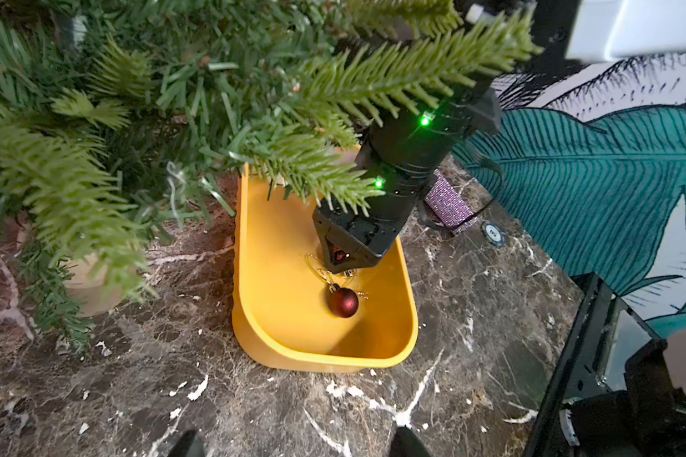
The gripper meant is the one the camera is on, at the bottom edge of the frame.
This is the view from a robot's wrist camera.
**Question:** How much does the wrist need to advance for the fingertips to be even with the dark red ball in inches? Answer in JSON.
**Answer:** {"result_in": 9.1}

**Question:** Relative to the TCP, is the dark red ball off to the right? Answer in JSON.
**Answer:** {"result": true}

